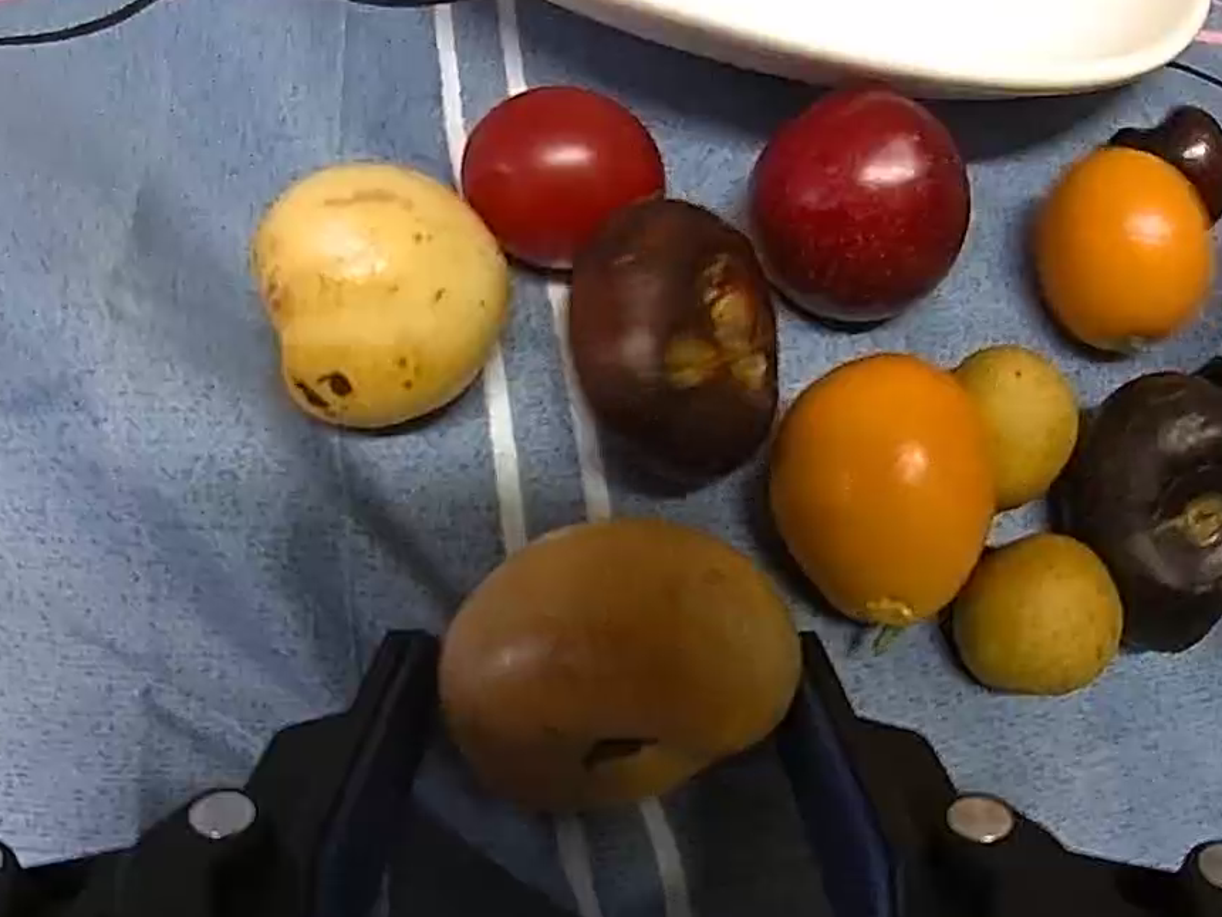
The brown-yellow fruit less wide than 9 centimetres? -> Yes
Let me know the depth of the brown-yellow fruit. A rough figure will do. Spell it out. -> Nine centimetres
